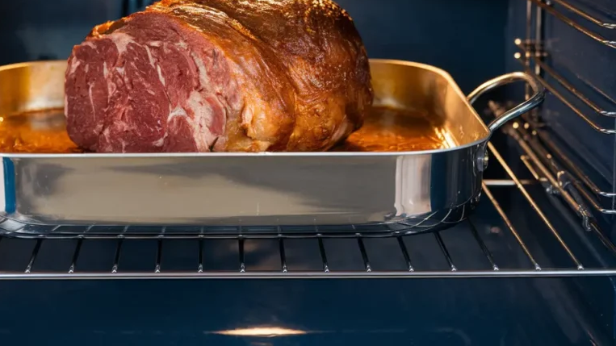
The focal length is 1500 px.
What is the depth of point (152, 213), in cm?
101.0
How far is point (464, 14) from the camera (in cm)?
128.8
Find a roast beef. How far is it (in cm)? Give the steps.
Position in the image: (221, 74)
Edge pixels: (64, 89), (367, 60)
Apparent size = √((367 - 64)² + (89 - 60)²) = 304 px
Actual size ≈ 22.7 cm
Distance from the camera = focal length · actual size / apparent size = 1500 · 22.7 / 304 = 112.0 cm
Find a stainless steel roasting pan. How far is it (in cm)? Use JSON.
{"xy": [210, 173], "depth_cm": 100.5}
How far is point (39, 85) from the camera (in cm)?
128.1
